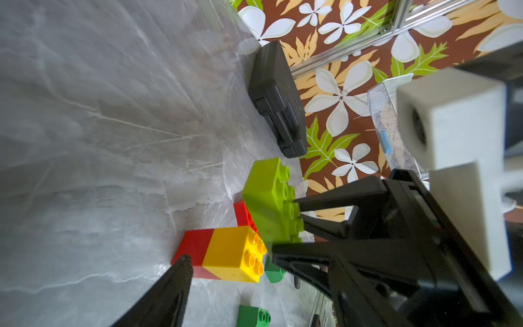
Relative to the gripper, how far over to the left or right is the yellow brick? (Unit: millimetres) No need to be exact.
left: 18
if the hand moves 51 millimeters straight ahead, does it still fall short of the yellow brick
nope
